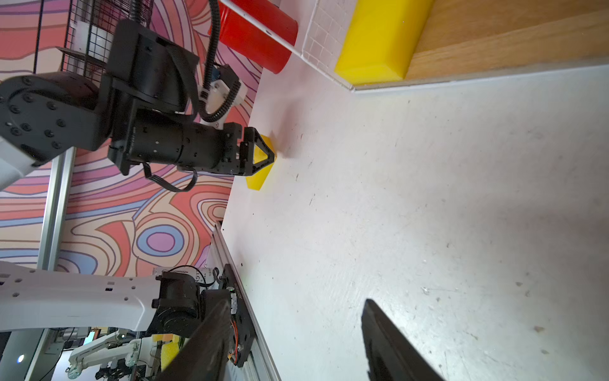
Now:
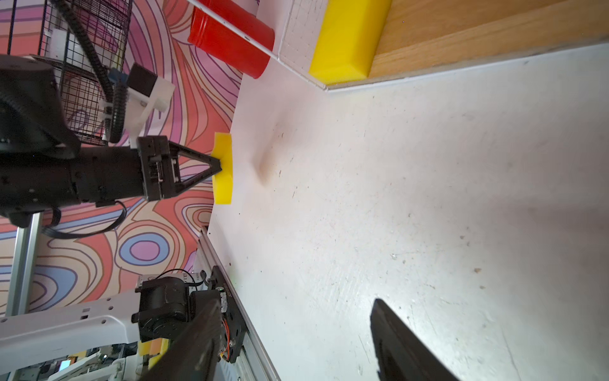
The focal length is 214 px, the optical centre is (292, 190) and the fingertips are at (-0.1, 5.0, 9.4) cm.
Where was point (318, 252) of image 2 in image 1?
[335, 269]
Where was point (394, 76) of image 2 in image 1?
[437, 78]
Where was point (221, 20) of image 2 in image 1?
[241, 12]
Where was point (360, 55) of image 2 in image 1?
[397, 54]
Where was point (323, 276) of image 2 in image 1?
[340, 296]
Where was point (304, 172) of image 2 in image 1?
[324, 179]
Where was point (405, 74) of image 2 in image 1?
[452, 77]
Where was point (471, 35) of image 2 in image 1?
[548, 32]
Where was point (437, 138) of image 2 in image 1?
[490, 157]
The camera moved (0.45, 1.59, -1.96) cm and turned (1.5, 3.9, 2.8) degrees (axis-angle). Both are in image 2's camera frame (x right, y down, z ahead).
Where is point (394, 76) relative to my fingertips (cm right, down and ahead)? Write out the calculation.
Same point in image 1: (437, 78)
Lens distortion: small
Corrected for the turn = (437, 78) rotated by (-1.5, -3.9, -2.8) degrees = (410, 83)
Shift in x = 410 − 394 = 16 px
Pixels from centre = 410 − 292 = 118 px
Depth = (focal length × move right − pixels from centre × move ahead) ÷ shift = (214 × 0.45 − 118 × (-1.96)) ÷ 16 = (96.3 − (-231.28)) ÷ 16 = 327.58 ÷ 16 = 20.5 cm
Right of the camera ≈ 9.7 cm
Down from the camera ≈ -10.2 cm
Offset = (right, down, depth) − fingertips = (9.7, -10.2, 20.5) − (-0.1, 5.0, 9.4) = (9.8, -15.2, 11.1) cm
Would closing now pinch that exact spot? no
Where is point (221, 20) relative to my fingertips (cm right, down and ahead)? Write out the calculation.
Same point in image 1: (241, 12)
Lens distortion: small
Corrected for the turn = (241, 12) rotated by (-1.5, -3.9, -2.8) degrees = (218, 21)
Shift in x = 218 − 221 = -3 px, too small to triangulate
Depth ≈ 19.9 cm
Right of the camera ≈ -6.6 cm
Down from the camera ≈ -14.8 cm
Offset = (right, down, depth) − fingertips = (-6.6, -14.8, 19.9) − (-0.1, 5.0, 9.4) = (-6.5, -19.8, 10.5) cm
Would closing now pinch that exact spot? no
